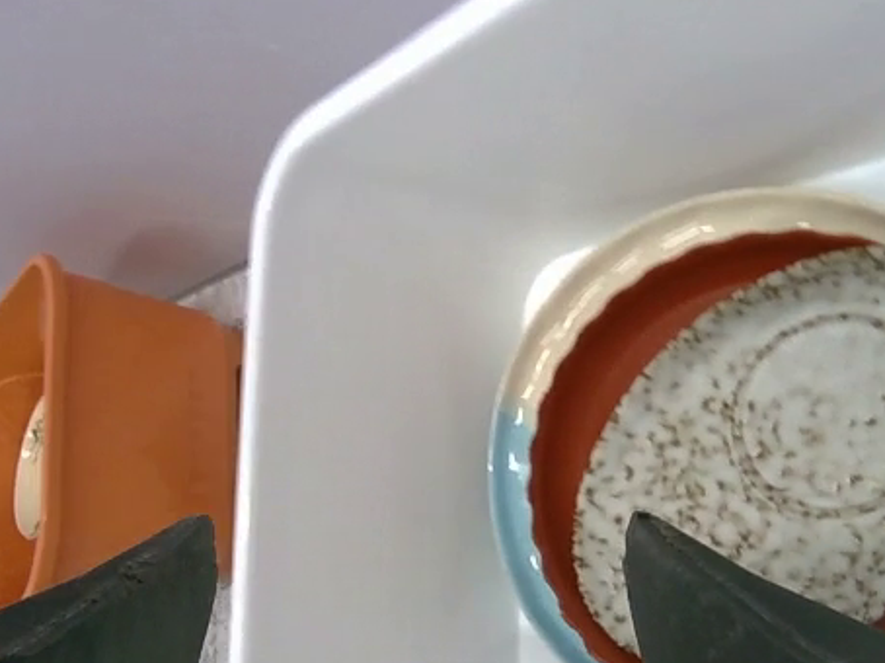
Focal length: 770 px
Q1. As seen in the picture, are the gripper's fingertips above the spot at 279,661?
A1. yes

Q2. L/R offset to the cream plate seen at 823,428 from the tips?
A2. right by 0.133 meters

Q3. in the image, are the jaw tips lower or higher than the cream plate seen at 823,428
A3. lower

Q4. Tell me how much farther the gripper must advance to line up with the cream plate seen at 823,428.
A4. 0.085 meters

